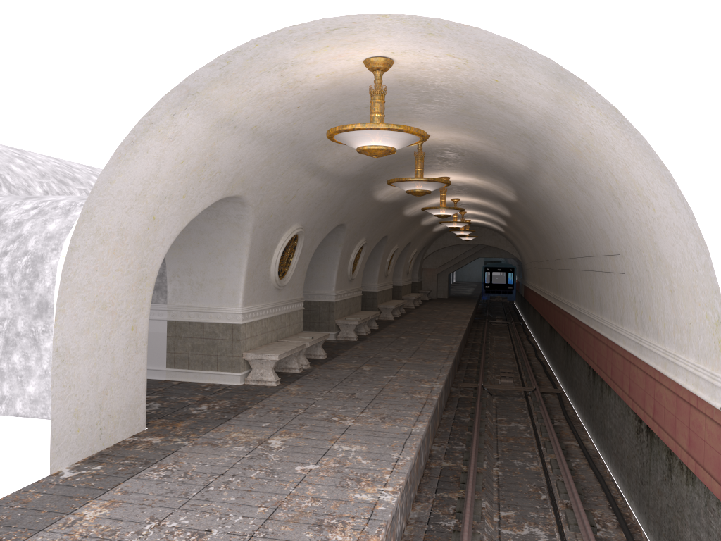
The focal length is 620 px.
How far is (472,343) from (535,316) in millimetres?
3711

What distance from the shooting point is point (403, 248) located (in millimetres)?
25267

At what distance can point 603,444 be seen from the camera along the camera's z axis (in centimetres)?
999

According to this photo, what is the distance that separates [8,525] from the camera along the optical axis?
4.62m

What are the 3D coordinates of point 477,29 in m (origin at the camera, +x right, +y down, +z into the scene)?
(0.91, -1.89, 4.90)

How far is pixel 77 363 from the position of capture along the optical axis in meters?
6.03

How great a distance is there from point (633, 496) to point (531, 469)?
6.56 ft

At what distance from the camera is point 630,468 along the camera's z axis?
26.4 feet

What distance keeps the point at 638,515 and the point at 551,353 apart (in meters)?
11.4

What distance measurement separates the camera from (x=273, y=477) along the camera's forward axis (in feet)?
18.9

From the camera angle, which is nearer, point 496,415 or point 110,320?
point 110,320

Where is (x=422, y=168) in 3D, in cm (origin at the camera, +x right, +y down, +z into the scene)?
(97, -159, 975)

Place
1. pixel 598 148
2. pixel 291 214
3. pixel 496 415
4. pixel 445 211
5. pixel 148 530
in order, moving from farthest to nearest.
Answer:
pixel 445 211
pixel 496 415
pixel 291 214
pixel 598 148
pixel 148 530

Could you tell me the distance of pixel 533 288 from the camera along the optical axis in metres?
25.9

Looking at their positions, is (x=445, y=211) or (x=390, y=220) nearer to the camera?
(x=445, y=211)

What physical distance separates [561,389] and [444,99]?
10.1m

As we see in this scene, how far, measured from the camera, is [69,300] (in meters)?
5.82

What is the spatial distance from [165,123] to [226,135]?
3.59 ft

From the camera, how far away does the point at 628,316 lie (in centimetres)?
783

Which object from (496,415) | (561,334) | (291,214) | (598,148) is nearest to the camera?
(598,148)

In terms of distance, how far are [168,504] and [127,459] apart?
1.31m

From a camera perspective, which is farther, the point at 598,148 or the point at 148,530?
the point at 598,148

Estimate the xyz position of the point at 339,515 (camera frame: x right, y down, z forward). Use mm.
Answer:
(-164, 1937, 4943)
